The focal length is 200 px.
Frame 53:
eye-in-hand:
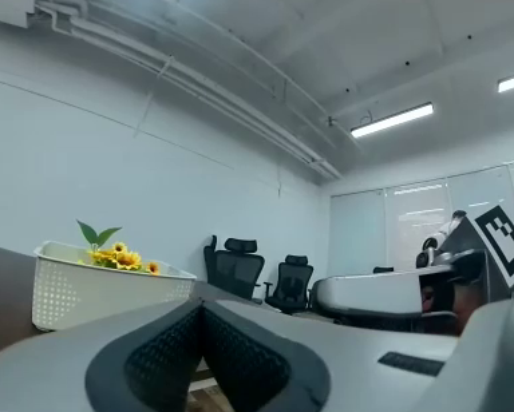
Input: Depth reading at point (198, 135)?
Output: 2.47 m
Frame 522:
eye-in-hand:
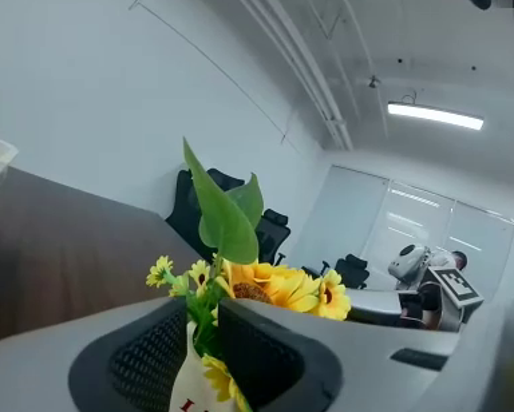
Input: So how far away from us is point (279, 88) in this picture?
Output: 2.54 m
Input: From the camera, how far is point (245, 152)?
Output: 2.40 m
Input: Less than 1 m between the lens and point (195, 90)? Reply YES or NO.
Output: NO
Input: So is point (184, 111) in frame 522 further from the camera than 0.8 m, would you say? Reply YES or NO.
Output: YES
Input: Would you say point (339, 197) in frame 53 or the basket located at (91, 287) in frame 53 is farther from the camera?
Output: Point (339, 197) in frame 53
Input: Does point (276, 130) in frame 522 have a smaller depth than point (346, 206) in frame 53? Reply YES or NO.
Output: YES
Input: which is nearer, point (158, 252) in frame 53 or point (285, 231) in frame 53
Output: Point (158, 252) in frame 53
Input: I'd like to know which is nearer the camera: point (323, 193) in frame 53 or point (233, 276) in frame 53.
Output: Point (233, 276) in frame 53
